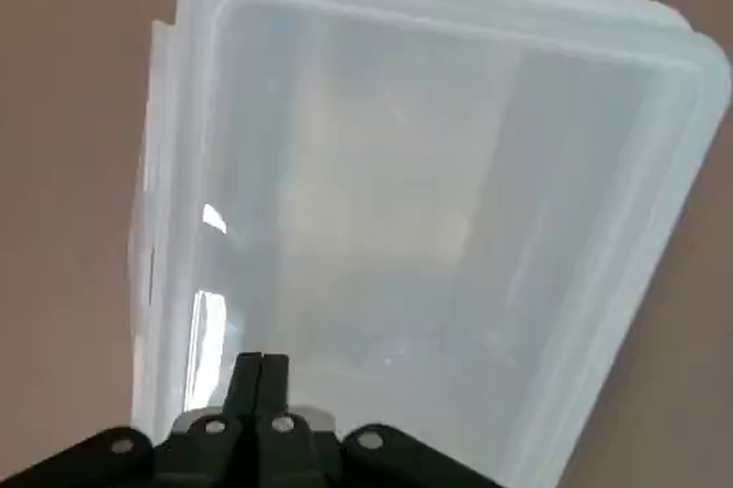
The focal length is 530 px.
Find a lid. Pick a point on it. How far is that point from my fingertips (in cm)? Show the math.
Where the fingertips would meet: pixel (266, 376), depth ~ 15.6 cm
Lid: pixel (423, 159), depth ~ 25.9 cm
Forward = object depth - fingertip depth = 25.9 - 15.6 = 10.3 cm
Right of the fingertips ~ 7.1 cm
Down from the fingertips ~ -6.9 cm
Straight-line distance = sqrt(forward**2 + right**2 + down**2) = sqrt(10.3**2 + 7.1**2 + (-6.9)**2) = 14.3 cm
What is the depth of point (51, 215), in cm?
29.3
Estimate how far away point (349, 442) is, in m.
0.10
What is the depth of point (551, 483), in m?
0.23
